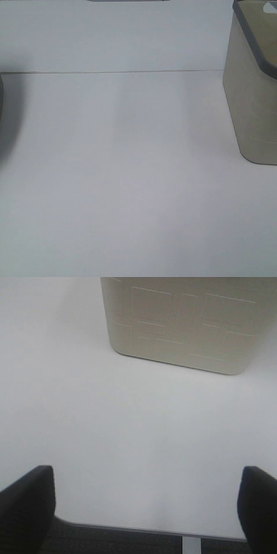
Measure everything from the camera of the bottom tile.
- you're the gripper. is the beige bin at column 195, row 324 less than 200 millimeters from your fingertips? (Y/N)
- N
